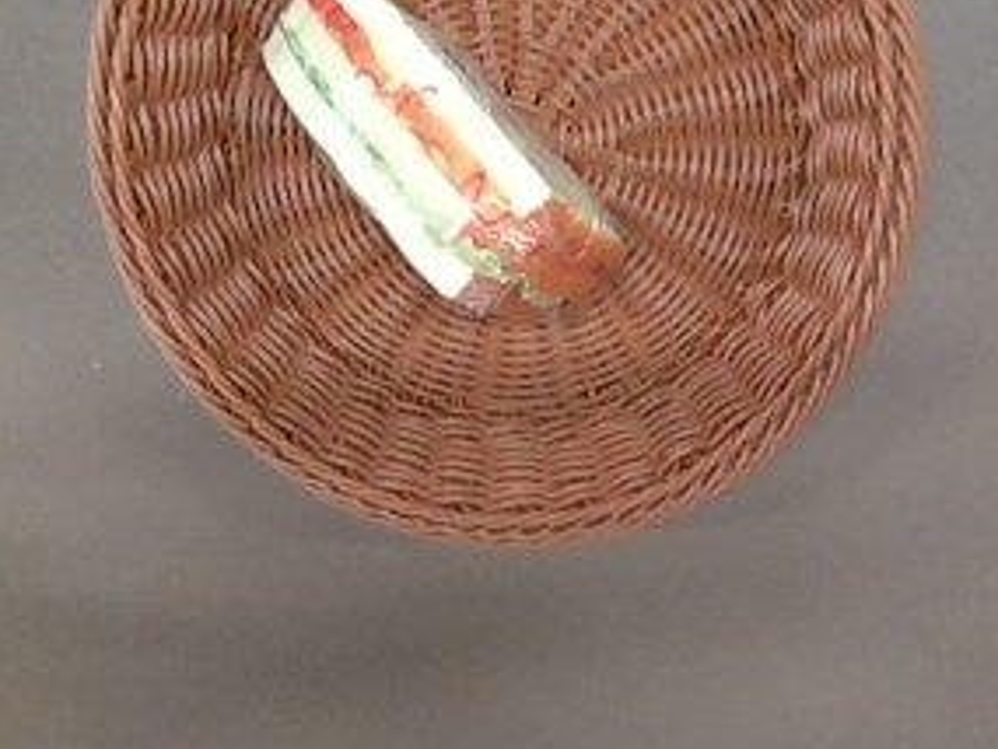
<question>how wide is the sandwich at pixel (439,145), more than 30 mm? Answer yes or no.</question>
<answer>yes</answer>
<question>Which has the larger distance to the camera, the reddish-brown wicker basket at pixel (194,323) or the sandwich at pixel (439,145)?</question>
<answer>reddish-brown wicker basket</answer>
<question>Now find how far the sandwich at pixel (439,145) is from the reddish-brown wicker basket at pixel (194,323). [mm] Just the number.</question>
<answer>134</answer>
